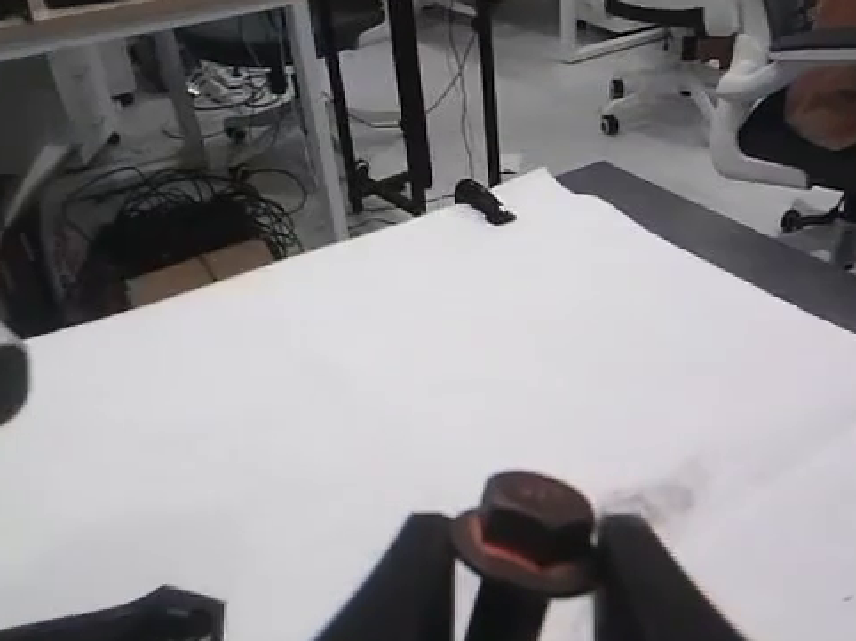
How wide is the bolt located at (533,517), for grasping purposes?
1.5 cm.
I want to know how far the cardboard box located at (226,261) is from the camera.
189.0 cm.
